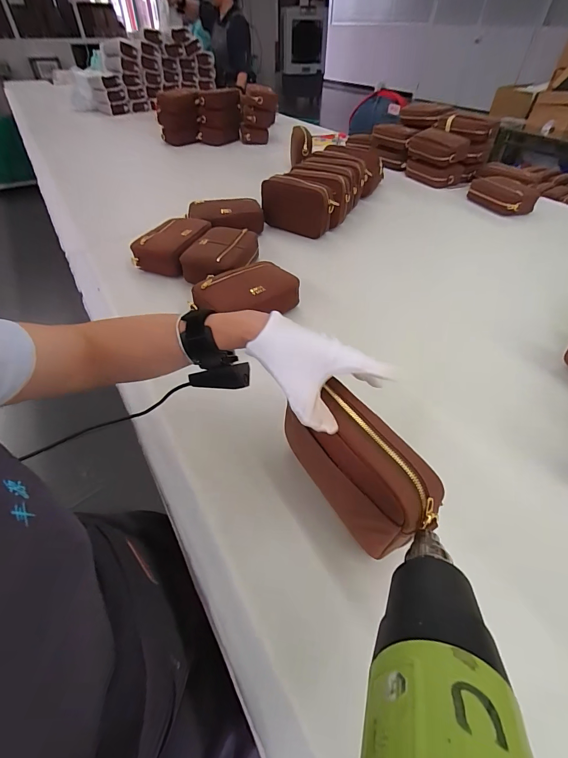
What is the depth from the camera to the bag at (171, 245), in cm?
81.7
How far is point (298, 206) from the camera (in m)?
0.909
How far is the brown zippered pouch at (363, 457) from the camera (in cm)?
36.5
